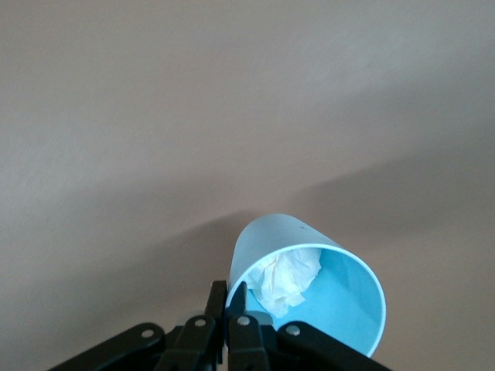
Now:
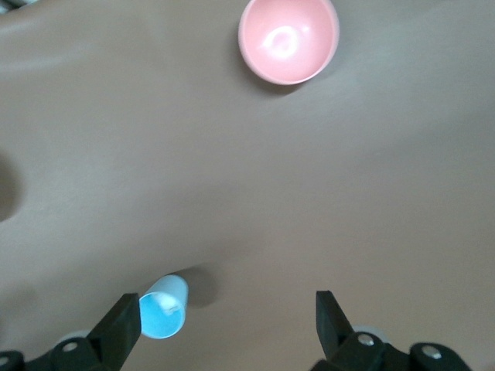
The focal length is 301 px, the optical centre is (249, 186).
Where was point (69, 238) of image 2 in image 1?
[23, 214]
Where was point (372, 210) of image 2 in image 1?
out of view
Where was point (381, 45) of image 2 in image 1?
out of view
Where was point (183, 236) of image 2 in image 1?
[230, 223]
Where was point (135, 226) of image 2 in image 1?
[145, 200]
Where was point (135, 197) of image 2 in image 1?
[149, 146]
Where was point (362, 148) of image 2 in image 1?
out of view
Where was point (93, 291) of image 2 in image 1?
[63, 310]
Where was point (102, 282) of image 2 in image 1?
[79, 295]
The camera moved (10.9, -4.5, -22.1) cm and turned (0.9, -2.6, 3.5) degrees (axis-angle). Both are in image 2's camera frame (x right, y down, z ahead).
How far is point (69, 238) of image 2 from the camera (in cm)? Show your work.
Same point in image 1: (23, 214)
Lens distortion: small
Corrected for the turn = (23, 214) rotated by (-0.9, 2.6, -3.5) degrees = (45, 231)
Disparity in x = 45 − 69 = -24 px
Pixels from centre = 45 − 249 = -204 px
Depth = (focal length × move right − pixels from centre × move ahead) ÷ disparity = (301 × 10.9 − (-204) × (-22.1)) ÷ (-24) = (3280.9 − 4508.4) ÷ (-24) = -1227.5 ÷ (-24) = 51.1 cm
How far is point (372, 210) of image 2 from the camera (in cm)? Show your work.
Same point in image 1: out of view, so can't triangulate
Depth by eye ≈ 50.6 cm
